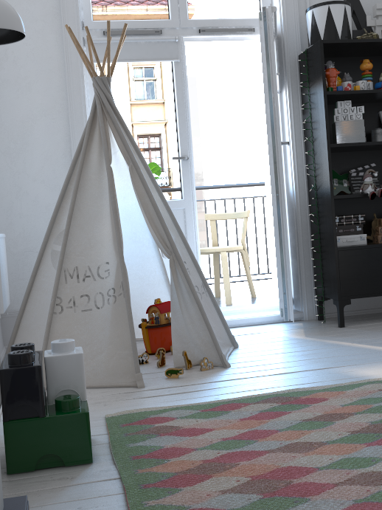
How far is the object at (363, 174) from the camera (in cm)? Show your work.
Edges: (349, 178), (378, 178)
Real size ≈ 17.9 cm
Size in pixels = 378 - 349 = 29 px
Focal length ≈ 650 px
Distance = focal length × real size / size in pixels = 650 × 17.9 / 29 = 401.2 cm
